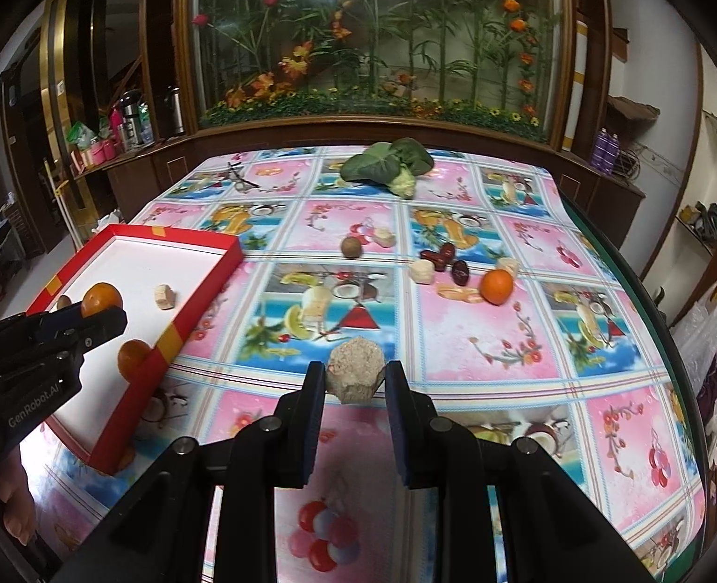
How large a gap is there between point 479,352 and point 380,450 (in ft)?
0.35

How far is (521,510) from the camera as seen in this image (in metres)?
0.04

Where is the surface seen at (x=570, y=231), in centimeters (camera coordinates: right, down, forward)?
(33.9, -9.7, 36.2)

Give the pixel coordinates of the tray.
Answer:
[187, 325]

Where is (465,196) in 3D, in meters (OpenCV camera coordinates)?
(0.170, -0.151, 0.416)

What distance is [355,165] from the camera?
40.8 centimetres

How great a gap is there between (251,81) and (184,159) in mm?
502

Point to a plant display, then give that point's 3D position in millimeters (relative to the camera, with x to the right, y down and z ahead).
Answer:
(370, 60), at (57, -969, 918)

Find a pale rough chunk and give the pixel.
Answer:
(356,375)

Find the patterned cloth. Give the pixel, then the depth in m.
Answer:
(472,355), 0.203 m

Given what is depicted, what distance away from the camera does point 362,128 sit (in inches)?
41.42

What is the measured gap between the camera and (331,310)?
0.23 meters

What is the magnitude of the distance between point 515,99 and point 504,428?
137.5 centimetres

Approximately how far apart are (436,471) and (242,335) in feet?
0.62

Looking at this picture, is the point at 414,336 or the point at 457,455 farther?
the point at 414,336

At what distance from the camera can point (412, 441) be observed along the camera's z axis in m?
0.07

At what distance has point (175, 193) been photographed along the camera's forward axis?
1.382 feet

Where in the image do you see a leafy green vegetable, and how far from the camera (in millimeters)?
[388,167], 379 millimeters

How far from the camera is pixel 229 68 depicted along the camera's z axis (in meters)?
0.93

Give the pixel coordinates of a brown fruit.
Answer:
(351,246)

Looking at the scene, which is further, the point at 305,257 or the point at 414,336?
the point at 305,257

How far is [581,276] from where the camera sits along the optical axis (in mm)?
280

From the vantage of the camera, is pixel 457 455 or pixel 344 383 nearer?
pixel 457 455
